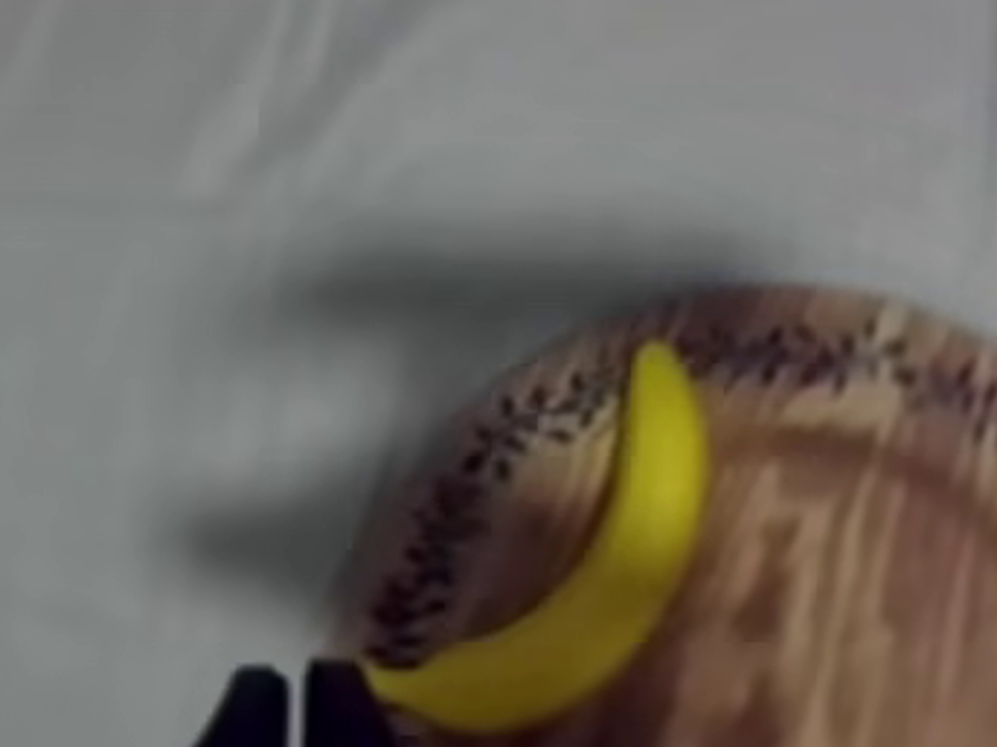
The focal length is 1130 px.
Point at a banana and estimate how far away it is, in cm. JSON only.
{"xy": [576, 582], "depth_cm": 34.0}
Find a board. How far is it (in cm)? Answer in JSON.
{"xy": [899, 716], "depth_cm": 33.2}
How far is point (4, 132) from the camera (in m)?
0.459
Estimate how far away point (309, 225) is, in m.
0.412
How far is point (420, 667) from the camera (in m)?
0.364
